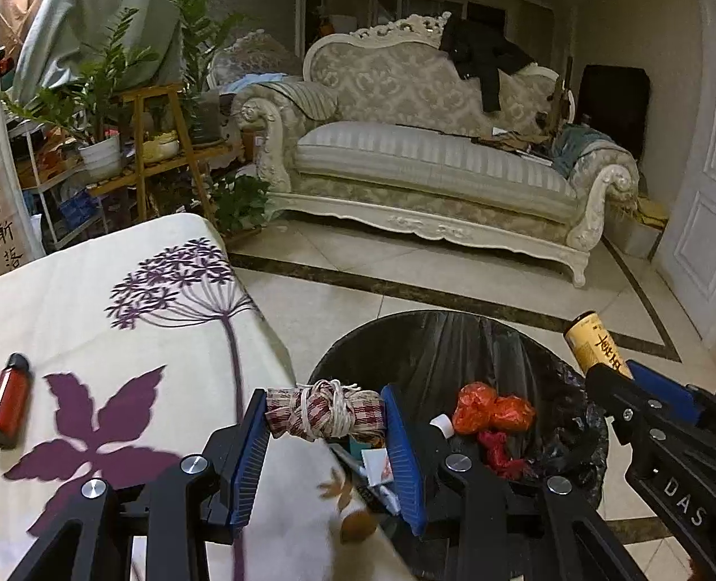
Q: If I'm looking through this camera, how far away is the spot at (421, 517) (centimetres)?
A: Depth: 6.0cm.
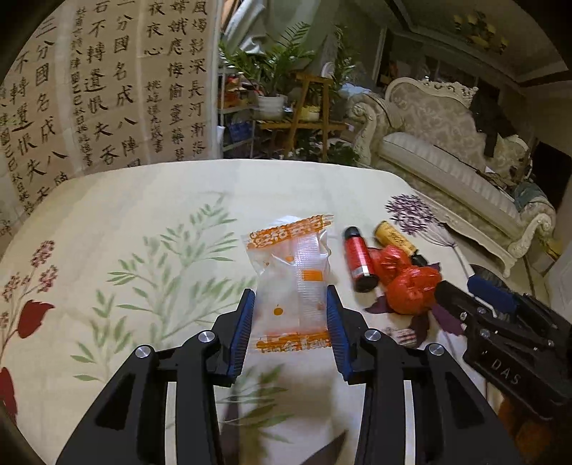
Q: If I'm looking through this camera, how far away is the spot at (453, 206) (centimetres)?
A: Depth: 120.3cm.
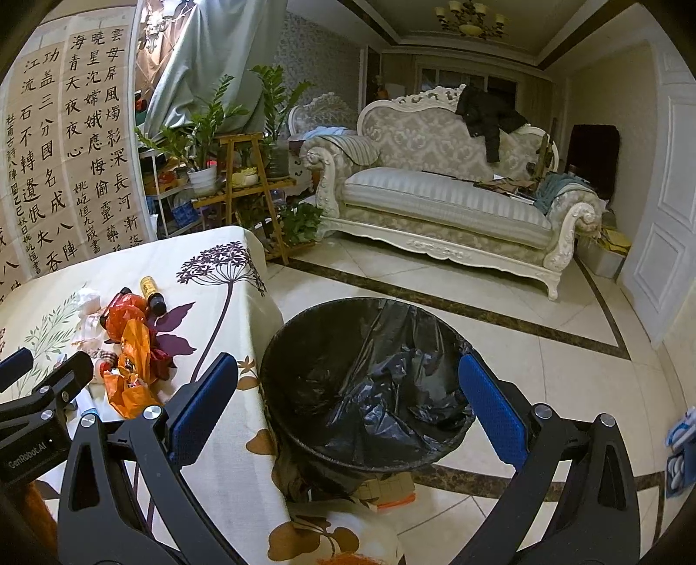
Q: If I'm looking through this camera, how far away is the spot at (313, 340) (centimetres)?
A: Depth: 40.1cm.
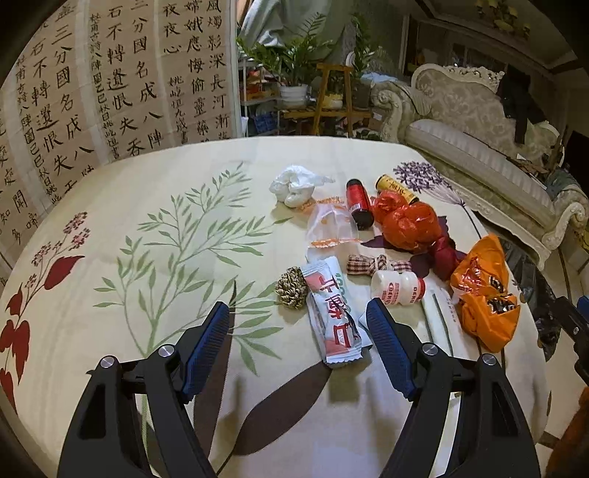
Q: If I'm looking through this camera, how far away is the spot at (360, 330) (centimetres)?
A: Depth: 13.3cm.
